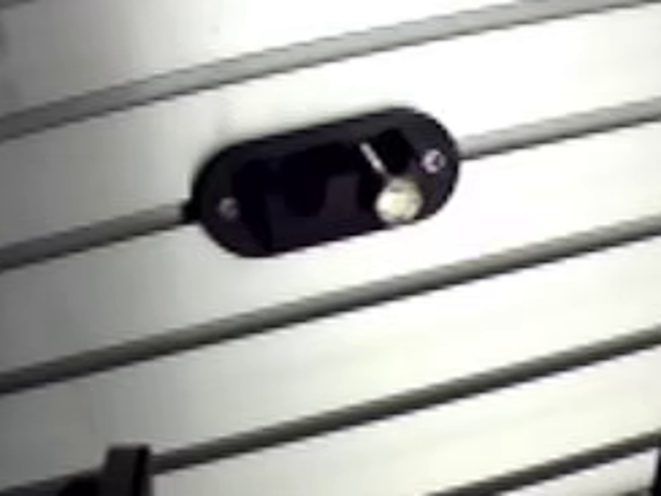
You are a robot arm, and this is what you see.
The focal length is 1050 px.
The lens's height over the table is 15.8 inches.
